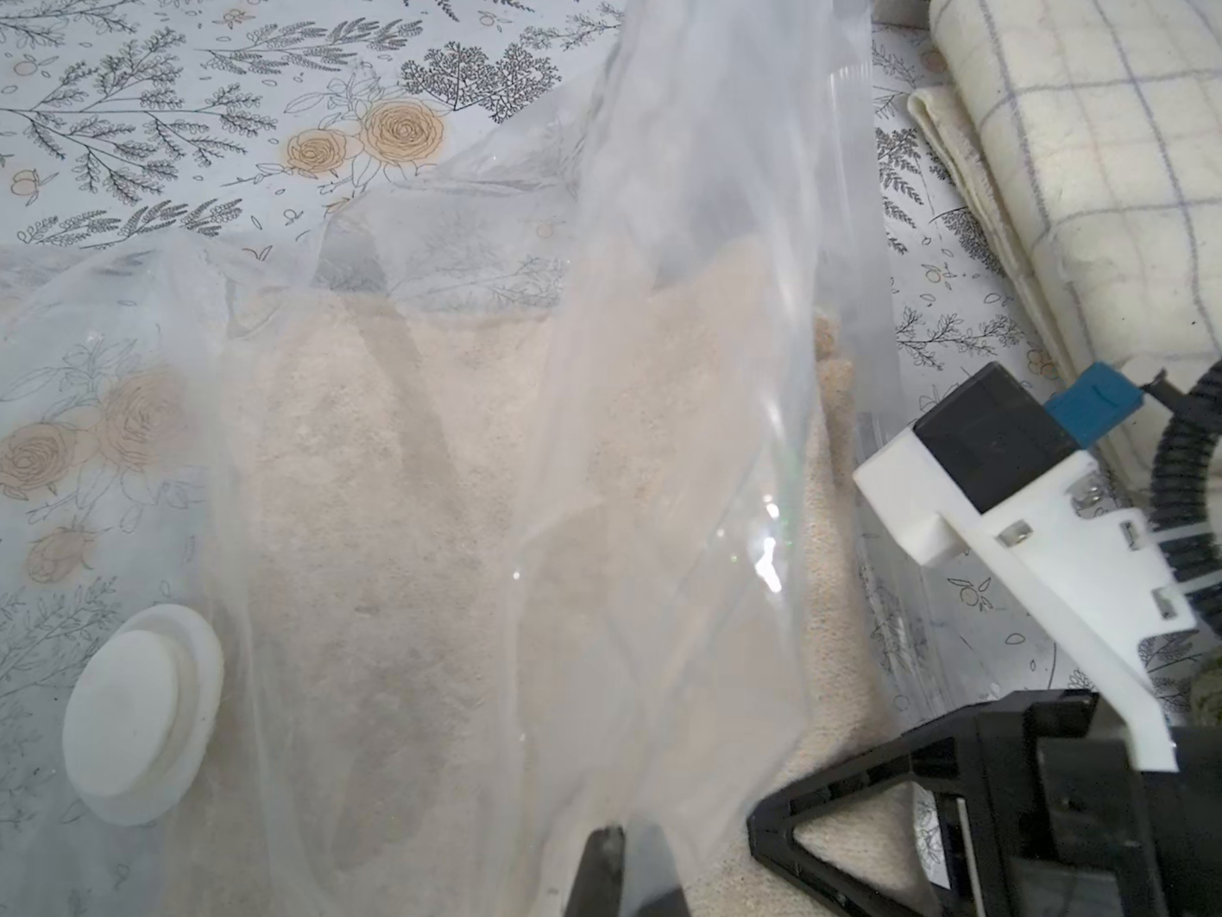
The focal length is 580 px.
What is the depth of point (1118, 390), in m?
0.144
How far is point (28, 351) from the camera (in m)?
0.231
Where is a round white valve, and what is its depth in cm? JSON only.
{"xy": [142, 716], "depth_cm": 18.0}
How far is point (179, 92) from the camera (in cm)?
28.1
